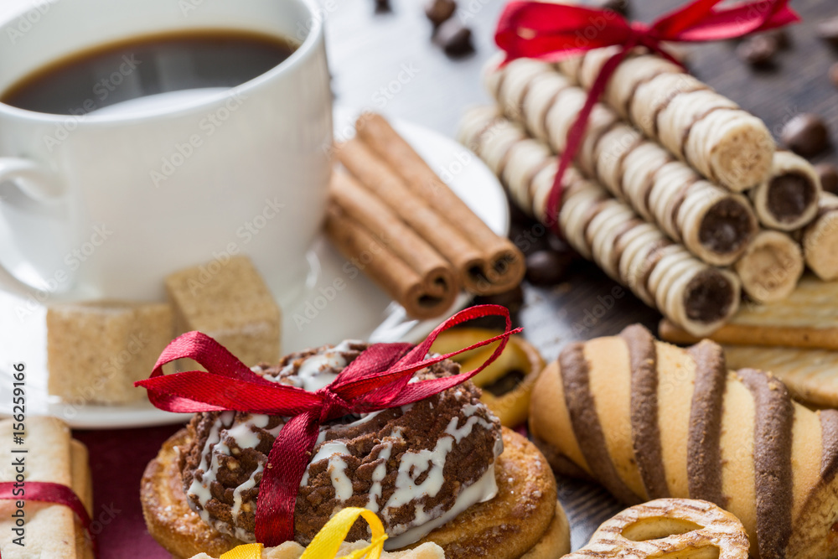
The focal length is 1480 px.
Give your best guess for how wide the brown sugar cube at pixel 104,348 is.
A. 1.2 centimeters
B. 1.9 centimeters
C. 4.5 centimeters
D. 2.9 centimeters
D. 2.9 centimeters
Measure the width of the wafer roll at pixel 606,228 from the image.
1.5 centimeters
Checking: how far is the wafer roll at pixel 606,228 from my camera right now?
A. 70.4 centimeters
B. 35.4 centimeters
B. 35.4 centimeters
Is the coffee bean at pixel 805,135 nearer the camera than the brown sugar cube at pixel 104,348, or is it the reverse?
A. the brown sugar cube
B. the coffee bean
A. the brown sugar cube
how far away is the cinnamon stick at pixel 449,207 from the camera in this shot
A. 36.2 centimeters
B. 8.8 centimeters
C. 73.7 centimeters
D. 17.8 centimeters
A. 36.2 centimeters
